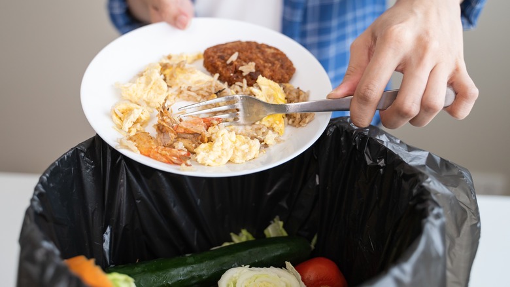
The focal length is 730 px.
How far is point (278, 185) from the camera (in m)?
0.553
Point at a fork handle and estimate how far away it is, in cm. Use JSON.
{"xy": [346, 103], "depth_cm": 50.2}
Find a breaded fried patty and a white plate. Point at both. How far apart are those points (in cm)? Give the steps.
Breaded fried patty: at (243, 60), depth ≈ 57.4 cm
White plate: at (193, 41), depth ≈ 60.2 cm
Difference in the image plane ≈ 4.6 cm
Depth difference = 60.2 − 57.4 = 2.8 cm
Total distance = √(difference in the image plane² + depth difference²) = √(4.6² + 2.8²) = 5.4 cm
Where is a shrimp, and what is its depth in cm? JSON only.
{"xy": [159, 150], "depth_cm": 49.1}
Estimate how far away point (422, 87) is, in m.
0.474
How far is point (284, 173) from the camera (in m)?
0.549
